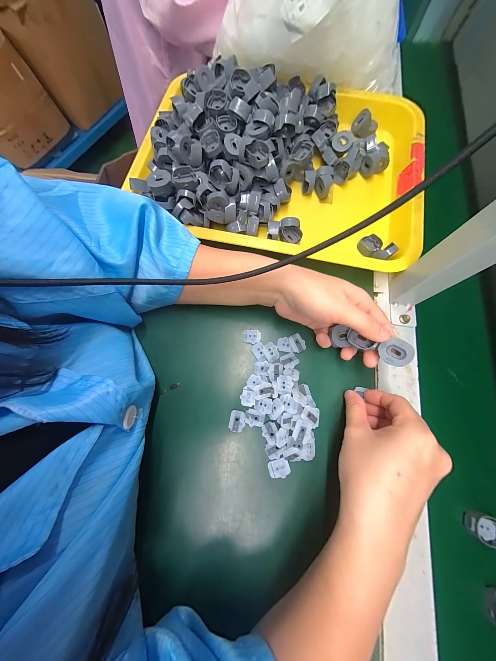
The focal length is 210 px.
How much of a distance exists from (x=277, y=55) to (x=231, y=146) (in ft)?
0.495

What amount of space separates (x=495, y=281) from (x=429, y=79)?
43.02 inches

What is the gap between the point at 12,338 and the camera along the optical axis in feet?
0.479

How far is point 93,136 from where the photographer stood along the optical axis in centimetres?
125.9

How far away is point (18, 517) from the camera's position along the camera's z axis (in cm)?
12.6

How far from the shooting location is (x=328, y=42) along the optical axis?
270mm

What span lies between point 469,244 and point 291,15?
320 mm

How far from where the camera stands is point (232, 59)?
0.267 meters

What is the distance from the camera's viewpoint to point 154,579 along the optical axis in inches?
7.86

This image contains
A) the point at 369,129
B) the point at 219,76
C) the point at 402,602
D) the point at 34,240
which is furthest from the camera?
the point at 369,129

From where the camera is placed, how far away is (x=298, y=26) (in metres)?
0.248

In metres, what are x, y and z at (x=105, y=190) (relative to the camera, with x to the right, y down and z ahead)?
(-0.151, -0.149, 0.228)

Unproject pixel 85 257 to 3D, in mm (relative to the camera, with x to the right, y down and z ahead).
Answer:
(-138, -62, 183)

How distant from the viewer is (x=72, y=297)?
7.05 inches

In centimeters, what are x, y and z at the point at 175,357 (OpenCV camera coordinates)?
(-10.4, 3.8, 30.7)

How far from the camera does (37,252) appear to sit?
161 mm

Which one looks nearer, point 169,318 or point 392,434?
point 392,434

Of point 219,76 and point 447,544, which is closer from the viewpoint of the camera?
point 447,544

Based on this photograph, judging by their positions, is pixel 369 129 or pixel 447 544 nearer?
pixel 447 544

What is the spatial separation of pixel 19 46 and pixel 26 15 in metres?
0.124

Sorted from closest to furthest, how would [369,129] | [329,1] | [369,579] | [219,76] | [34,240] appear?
1. [369,579]
2. [34,240]
3. [329,1]
4. [219,76]
5. [369,129]

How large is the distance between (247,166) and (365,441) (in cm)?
32.0

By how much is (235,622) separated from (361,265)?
0.361 meters
